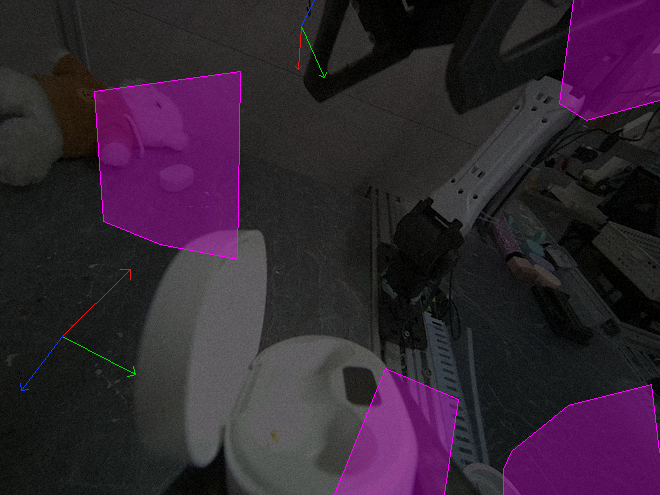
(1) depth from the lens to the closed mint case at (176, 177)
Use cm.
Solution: about 46.1 cm
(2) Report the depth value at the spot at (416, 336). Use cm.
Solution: about 41.0 cm
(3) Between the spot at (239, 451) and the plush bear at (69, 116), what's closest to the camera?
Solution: the spot at (239, 451)
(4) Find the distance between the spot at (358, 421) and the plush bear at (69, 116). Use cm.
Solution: about 57.4 cm
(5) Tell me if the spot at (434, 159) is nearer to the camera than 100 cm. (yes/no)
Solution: yes
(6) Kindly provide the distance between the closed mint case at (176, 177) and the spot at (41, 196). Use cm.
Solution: about 17.3 cm
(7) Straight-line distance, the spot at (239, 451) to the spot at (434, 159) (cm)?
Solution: about 69.8 cm
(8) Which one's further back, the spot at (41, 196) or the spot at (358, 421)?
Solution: the spot at (41, 196)
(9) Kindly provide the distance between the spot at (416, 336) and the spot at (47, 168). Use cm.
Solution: about 56.2 cm
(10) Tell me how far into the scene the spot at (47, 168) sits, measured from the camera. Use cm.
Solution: about 36.6 cm
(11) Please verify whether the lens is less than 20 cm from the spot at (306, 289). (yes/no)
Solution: no
